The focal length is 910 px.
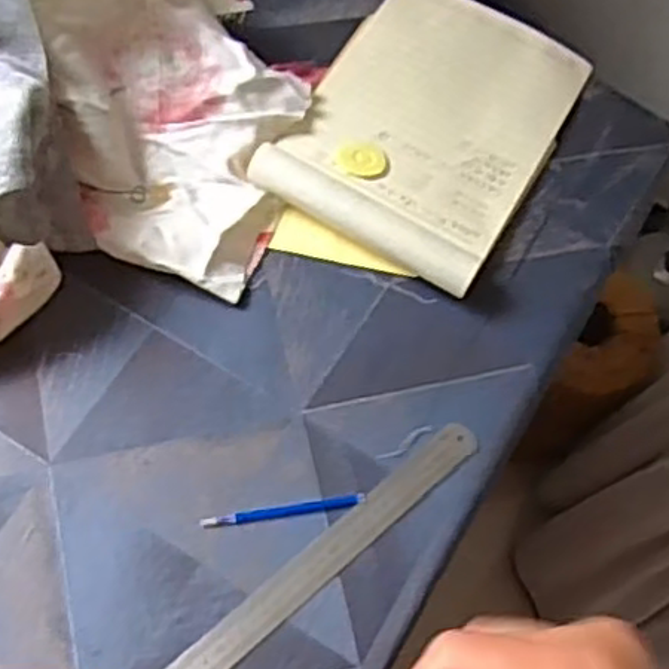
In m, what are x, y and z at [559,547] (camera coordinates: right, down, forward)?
(0.314, 0.297, 1.246)

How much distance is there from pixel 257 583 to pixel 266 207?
0.286 metres

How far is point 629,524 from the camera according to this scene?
1114mm

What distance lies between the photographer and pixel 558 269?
71.9cm

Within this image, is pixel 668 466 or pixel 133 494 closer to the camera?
pixel 133 494

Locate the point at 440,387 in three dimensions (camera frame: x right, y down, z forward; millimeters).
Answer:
(77, 39, 658)

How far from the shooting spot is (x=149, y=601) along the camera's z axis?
0.570 meters

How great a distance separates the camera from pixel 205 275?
0.663 m

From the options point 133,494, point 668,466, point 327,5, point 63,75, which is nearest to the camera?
point 133,494

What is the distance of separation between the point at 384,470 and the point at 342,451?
3.2 cm

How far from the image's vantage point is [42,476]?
60.0 centimetres

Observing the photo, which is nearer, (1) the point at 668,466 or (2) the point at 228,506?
(2) the point at 228,506

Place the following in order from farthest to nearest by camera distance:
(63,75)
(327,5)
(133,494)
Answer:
(327,5) → (63,75) → (133,494)

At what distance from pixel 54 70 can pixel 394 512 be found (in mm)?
391

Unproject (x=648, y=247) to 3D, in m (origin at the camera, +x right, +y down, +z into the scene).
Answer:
(0.499, -0.136, 1.467)

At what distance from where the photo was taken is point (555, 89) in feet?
2.562

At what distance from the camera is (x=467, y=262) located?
2.178ft

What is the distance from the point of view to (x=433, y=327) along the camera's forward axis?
68.0 centimetres

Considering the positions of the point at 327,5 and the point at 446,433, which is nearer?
the point at 446,433

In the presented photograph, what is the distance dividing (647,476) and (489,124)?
0.534m

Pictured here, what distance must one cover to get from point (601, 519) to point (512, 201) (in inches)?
23.52

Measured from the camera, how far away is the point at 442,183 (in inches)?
28.54

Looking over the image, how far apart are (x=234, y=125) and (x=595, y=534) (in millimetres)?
757
